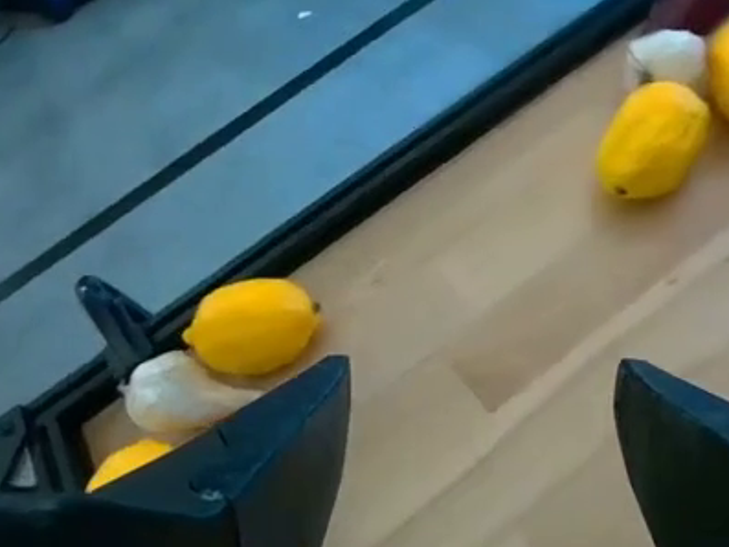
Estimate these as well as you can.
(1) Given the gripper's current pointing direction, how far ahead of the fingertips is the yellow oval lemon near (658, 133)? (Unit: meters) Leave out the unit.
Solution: 0.216
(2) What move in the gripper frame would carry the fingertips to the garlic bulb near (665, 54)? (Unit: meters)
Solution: right 0.126 / up 0.066 / forward 0.260
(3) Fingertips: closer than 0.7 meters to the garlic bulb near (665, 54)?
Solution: yes
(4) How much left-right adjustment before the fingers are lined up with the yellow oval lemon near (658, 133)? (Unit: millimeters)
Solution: right 111
